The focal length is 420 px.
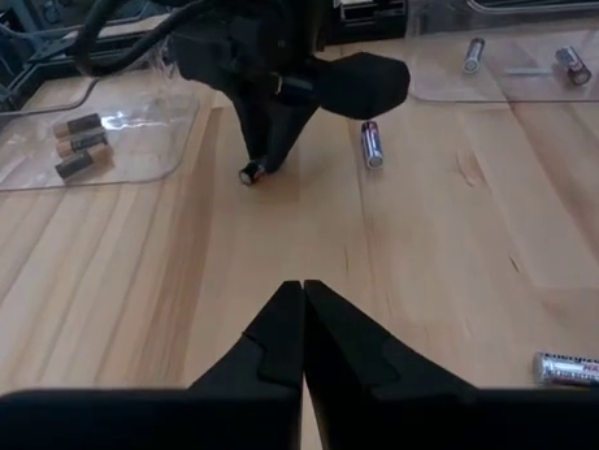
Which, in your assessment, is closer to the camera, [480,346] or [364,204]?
[480,346]

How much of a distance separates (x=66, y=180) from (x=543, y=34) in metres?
0.496

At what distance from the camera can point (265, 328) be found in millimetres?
76

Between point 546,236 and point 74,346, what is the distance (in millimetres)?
307

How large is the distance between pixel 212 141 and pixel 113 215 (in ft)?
0.381

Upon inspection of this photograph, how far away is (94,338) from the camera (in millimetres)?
252

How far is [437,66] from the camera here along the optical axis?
44.2cm

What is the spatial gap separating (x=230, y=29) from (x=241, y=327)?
6.89 inches

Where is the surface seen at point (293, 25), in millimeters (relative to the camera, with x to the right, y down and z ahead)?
(-4, -120, 254)

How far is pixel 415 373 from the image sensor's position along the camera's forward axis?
0.203 feet

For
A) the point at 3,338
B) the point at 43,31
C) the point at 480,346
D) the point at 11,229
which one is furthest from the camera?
the point at 43,31

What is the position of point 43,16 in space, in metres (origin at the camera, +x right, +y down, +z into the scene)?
(-1.832, -1.496, 2.830)

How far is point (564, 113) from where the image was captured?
0.371 m

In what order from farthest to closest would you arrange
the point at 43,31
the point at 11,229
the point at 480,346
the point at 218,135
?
the point at 43,31 → the point at 218,135 → the point at 11,229 → the point at 480,346

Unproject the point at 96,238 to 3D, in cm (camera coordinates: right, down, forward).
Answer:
(-15.8, 1.1, 31.3)

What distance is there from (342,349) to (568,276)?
0.243 metres

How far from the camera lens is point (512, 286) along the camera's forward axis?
258 mm

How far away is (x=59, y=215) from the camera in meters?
0.337

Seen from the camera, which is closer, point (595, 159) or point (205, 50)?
point (205, 50)

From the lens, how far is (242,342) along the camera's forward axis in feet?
0.229

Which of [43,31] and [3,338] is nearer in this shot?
[3,338]

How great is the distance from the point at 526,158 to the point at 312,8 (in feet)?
0.654

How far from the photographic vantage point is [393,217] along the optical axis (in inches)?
11.99
